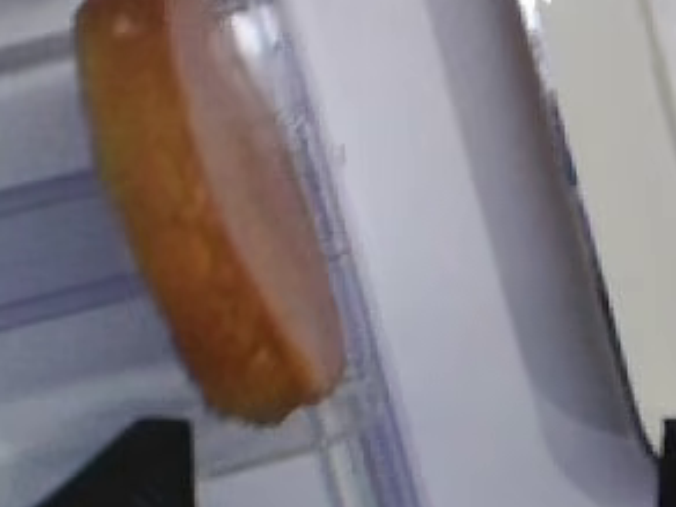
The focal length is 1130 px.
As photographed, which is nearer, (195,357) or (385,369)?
(195,357)

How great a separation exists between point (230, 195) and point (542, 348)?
0.12m

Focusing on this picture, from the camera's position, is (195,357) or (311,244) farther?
(311,244)

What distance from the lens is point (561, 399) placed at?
29.1 cm

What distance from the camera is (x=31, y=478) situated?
11.87 inches

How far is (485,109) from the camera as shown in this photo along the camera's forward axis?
285 millimetres

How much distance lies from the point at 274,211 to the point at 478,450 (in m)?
0.10

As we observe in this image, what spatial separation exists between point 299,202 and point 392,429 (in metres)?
0.07

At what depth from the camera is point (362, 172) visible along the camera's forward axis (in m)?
0.29

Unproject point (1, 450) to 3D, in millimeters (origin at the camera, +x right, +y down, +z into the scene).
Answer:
(-86, 51, 301)

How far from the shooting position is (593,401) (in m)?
0.29

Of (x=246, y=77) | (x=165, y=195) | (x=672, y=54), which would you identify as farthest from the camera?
(x=672, y=54)

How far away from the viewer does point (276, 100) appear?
11.28 inches

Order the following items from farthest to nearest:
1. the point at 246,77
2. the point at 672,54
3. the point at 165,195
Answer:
1. the point at 672,54
2. the point at 246,77
3. the point at 165,195

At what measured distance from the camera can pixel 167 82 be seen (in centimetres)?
19.3

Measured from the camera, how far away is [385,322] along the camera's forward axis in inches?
11.50

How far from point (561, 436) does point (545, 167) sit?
0.230 ft

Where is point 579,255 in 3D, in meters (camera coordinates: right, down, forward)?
(0.062, 0.001, 0.287)

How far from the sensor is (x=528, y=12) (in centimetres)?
26.7

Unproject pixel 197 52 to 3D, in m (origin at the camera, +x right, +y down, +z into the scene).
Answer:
(-0.026, -0.037, 0.213)

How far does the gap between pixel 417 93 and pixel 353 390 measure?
0.256 feet

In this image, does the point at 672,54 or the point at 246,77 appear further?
the point at 672,54

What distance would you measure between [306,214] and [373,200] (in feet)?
0.09
